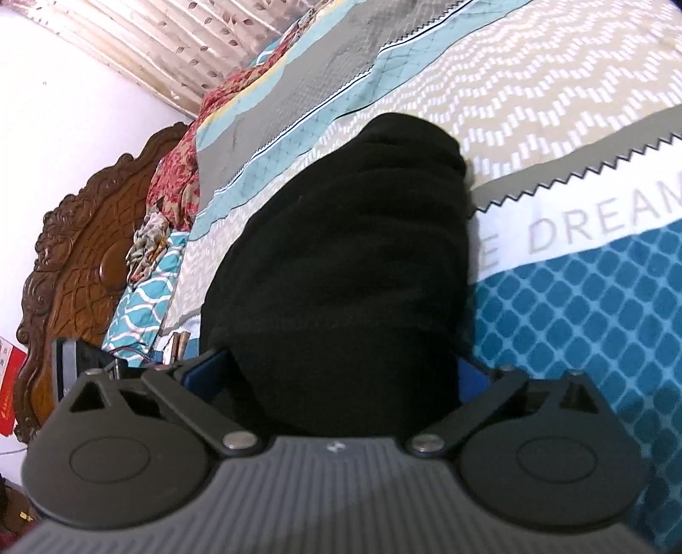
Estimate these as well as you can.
pixel (382,509) z distance from camera (cm): 3.8
estimated depth of pixel (440,206) (cm): 10.3
depth to pixel (63,226) (cm): 67.2
shallower of pixel (129,138) and pixel (484,109): pixel (484,109)
depth to pixel (308,10) (cm): 60.1
pixel (341,75) z distance from camera (cm): 34.1
point-to-point distance pixel (440,206)–pixel (63,226) (cm): 100.7
